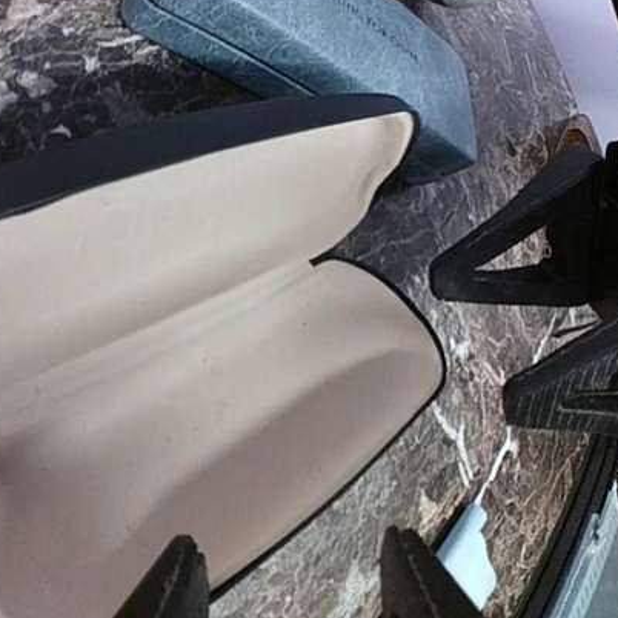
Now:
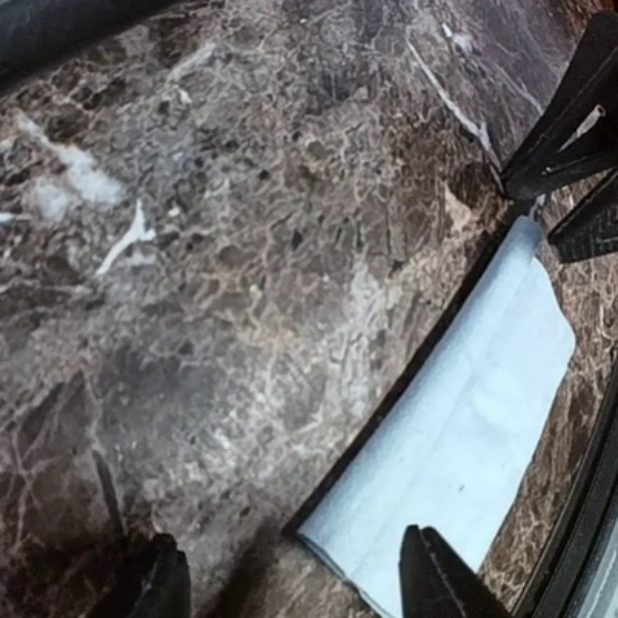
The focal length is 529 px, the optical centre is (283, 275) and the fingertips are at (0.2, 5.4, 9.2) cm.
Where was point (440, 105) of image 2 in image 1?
[432, 422]
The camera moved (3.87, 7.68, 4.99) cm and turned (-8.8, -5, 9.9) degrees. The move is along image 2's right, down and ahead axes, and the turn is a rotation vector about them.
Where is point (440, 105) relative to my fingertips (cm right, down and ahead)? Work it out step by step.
Same point in image 1: (432, 422)
Lens distortion: too large to triangulate
Estimated depth ≈ 17.2 cm
Right of the camera ≈ 5.5 cm
Down from the camera ≈ -5.9 cm
Offset = (right, down, depth) - fingertips = (5.5, -5.9, 17.2) - (0.2, 5.4, 9.2) = (5.3, -11.3, 8.0) cm
If I closed now, would that point be between the fingertips? no
